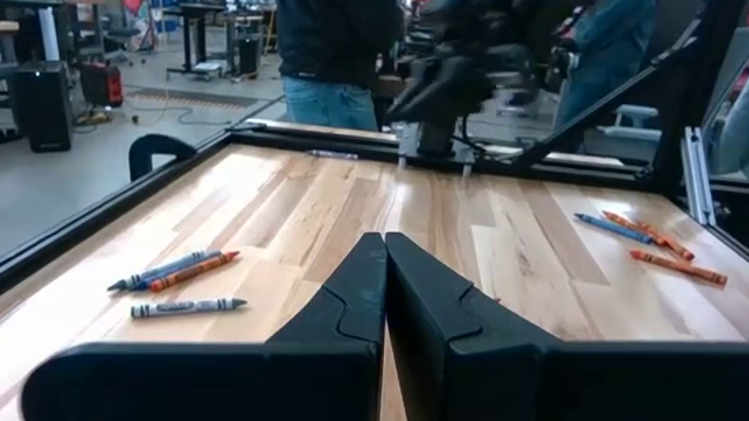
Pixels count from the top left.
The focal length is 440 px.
Which half of the photo should I crop off to remove the grey crayon at <226, 304>, right or left? -> left
After a vertical flip of this frame, where would the grey crayon at <226, 304> appear: left or right? -> left
